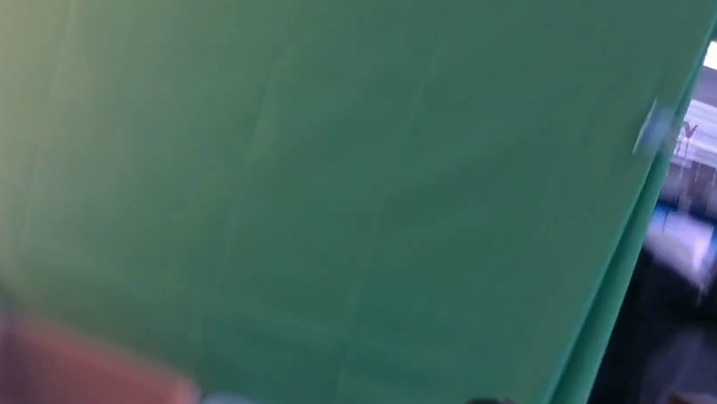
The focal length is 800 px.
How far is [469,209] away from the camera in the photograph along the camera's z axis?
2.246 feet

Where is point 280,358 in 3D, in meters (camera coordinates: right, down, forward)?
(-0.071, 0.143, 0.716)

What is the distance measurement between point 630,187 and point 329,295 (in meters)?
0.266

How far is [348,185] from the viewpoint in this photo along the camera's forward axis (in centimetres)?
69.2

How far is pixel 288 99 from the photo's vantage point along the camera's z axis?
689 mm

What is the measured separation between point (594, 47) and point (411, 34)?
146mm

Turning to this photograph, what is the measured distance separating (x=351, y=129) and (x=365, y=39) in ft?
0.248

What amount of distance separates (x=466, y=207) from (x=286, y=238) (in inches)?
6.24

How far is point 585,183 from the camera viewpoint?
0.674m

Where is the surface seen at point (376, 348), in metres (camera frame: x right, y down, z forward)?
(0.017, 0.131, 0.706)

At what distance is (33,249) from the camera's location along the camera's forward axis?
72.7 cm

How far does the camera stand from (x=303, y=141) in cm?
69.1

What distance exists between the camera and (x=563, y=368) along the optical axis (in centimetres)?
69.3

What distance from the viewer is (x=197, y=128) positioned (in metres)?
0.699

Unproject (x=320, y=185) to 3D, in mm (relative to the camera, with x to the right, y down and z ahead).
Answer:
(-33, -15, 694)

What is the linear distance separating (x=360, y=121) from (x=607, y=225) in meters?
0.222

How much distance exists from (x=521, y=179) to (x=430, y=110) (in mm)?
95

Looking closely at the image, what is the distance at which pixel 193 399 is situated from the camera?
2.265 feet
